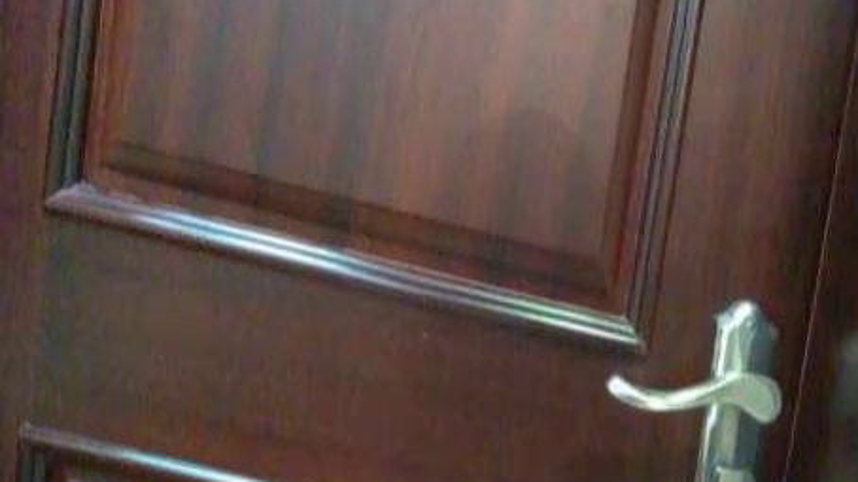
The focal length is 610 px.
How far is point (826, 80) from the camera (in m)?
0.437
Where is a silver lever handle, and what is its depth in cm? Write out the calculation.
Position in the image: (751, 392)
Edge pixels: (607, 382), (780, 400)
Size in pixels = sqrt((780 - 607)^2 + (400 - 382)^2) = 174 px
Physical size: about 11.6 cm
Depth = focal length * physical size / size in pixels = 610 * 11.6 / 174 = 40.7 cm
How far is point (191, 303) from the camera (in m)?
0.440
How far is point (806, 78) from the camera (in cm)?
43.7
